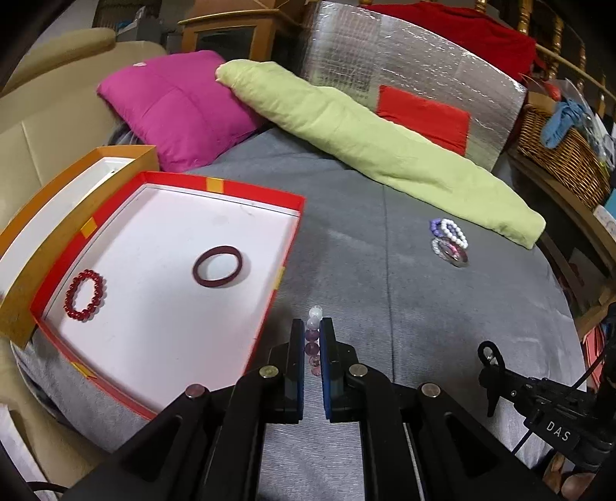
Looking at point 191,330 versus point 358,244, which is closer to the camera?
point 191,330

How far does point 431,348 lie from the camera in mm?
203

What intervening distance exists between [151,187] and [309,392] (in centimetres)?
35.3

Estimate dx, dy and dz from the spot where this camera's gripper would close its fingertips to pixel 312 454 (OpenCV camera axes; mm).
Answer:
(4, 103, 1)

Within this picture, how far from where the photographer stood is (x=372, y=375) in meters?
0.076

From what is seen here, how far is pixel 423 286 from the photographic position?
265 millimetres

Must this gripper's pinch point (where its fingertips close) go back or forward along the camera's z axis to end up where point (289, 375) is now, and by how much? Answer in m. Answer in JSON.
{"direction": "back", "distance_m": 0.050}

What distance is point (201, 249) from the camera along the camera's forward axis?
0.762 feet

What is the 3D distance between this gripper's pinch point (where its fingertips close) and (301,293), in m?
0.093

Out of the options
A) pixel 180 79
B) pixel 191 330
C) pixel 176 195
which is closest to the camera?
pixel 191 330

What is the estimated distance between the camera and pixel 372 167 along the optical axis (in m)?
0.430

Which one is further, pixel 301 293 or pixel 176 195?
pixel 176 195

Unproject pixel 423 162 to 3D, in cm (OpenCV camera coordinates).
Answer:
(24.1, -21.2, 41.7)

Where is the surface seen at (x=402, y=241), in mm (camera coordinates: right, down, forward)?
(136, -33, 320)

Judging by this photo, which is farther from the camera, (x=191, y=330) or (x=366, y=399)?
(x=191, y=330)

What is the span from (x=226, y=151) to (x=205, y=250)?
0.912 ft

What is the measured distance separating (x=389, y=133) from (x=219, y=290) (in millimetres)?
444

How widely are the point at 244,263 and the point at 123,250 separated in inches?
6.01

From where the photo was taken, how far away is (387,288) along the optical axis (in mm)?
251

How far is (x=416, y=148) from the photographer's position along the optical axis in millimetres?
422

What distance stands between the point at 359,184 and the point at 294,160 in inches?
5.05

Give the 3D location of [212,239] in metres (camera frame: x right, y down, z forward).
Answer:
(-0.105, -0.028, 0.245)

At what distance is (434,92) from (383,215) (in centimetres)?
82.8

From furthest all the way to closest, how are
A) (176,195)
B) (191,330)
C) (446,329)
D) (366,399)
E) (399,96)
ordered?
1. (399,96)
2. (176,195)
3. (446,329)
4. (191,330)
5. (366,399)

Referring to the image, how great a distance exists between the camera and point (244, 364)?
0.164 metres

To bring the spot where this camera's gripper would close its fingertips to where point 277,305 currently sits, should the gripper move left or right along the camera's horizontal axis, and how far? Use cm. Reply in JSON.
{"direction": "left", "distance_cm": 2.6}

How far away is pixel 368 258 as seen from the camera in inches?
11.04
